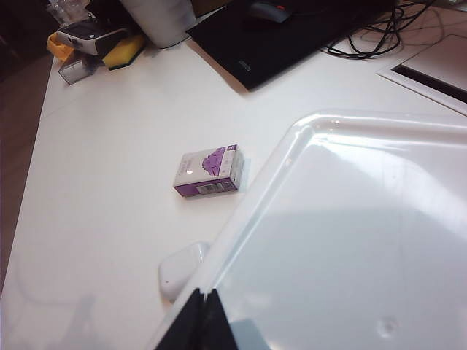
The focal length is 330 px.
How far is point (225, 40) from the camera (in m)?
0.638
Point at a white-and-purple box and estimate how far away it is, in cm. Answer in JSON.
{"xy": [206, 171], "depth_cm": 38.1}
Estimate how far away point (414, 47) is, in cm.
44.4
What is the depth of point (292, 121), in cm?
43.2
